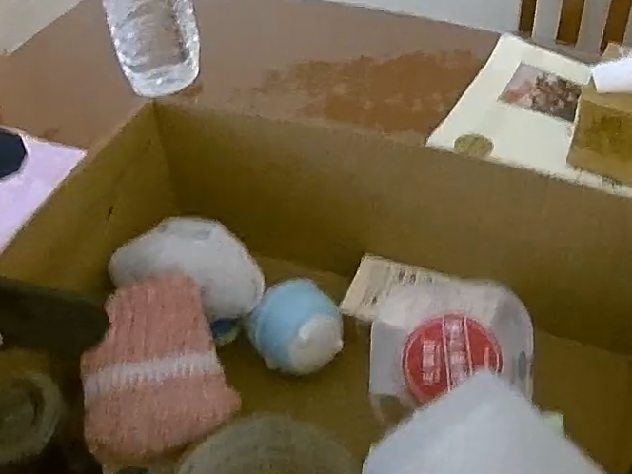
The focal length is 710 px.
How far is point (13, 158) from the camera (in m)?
0.227
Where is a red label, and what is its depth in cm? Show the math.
Position in the image: (448, 350)
Opposite edges: (404, 370), (492, 334)
Span in the image = √((492 − 404)² + (370 − 334)²) = 95 px
Actual span ≈ 4.2 cm
Depth = focal length × actual span ÷ span in the image = 710 × 4.2 ÷ 95 = 31.4 cm
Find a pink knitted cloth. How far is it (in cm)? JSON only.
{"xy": [157, 389], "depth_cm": 29.1}
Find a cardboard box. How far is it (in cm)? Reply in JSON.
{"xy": [606, 268], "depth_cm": 33.7}
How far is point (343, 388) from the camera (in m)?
0.362
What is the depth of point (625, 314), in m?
0.353
